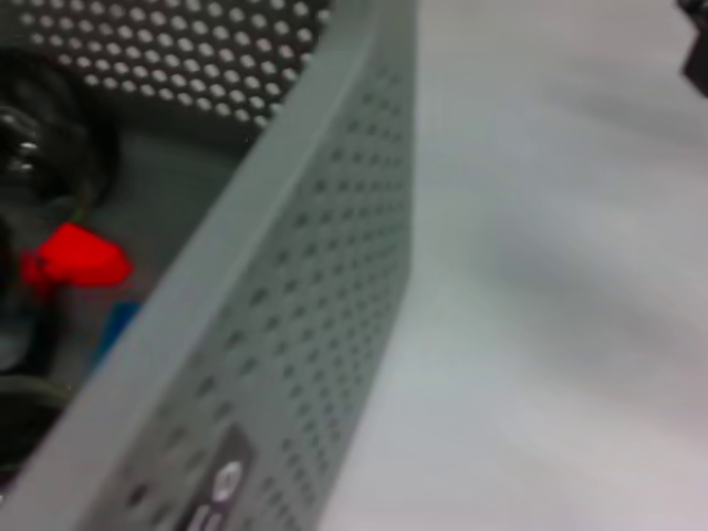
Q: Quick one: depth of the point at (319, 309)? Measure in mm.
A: 165 millimetres
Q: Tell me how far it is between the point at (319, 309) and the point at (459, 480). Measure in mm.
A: 105 millimetres
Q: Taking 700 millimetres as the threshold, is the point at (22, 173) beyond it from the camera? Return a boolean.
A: false
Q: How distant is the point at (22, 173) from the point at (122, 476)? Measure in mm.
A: 258 millimetres
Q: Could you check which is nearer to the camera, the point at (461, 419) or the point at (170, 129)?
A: the point at (461, 419)
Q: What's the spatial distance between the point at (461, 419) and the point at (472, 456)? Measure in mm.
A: 14 millimetres
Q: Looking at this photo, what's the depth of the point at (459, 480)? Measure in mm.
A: 235 millimetres
